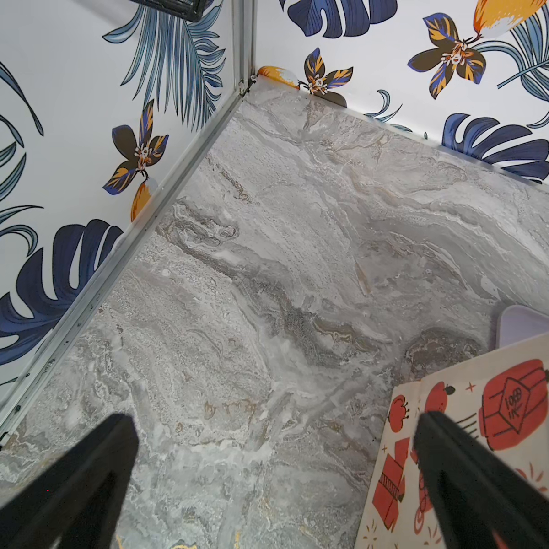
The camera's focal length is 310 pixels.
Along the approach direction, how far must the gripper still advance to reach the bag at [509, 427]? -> Depth-wise, along the approach, the bag at [509, 427] lies in front of the fingers by 2.1in.
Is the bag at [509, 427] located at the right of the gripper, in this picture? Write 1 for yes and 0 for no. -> 1
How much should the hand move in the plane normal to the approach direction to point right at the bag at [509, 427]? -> The alignment correction needed for the bag at [509, 427] in the gripper frame is 5.3in right and 2.9in down.
